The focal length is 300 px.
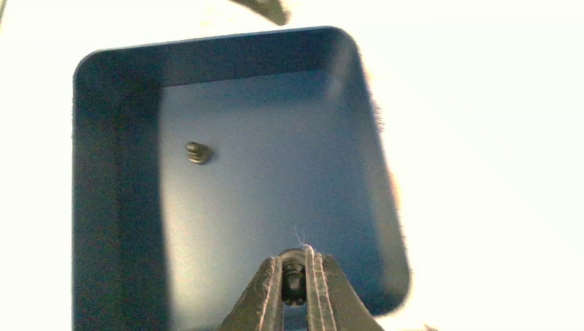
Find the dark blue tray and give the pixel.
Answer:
(117, 172)

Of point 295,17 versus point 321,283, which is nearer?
point 321,283

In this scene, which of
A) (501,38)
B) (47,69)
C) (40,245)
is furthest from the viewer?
(501,38)

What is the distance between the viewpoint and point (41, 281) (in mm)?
203

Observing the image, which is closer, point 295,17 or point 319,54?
point 319,54

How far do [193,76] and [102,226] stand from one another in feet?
0.406

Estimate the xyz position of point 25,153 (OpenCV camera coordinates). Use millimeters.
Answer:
(-204, -11, 222)

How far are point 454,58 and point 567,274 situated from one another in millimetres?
193

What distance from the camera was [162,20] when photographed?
254 millimetres

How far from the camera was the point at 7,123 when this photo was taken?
0.227 m

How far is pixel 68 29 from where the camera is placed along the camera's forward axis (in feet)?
0.812

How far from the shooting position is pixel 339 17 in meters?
0.264

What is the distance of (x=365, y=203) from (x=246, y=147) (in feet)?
0.330

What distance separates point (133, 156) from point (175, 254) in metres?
0.081

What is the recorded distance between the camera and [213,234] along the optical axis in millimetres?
215

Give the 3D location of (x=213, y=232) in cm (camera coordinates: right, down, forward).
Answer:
(-5.8, 4.6, 21.5)

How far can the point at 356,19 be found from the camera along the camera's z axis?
264 millimetres

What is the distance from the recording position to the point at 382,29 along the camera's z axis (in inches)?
10.36
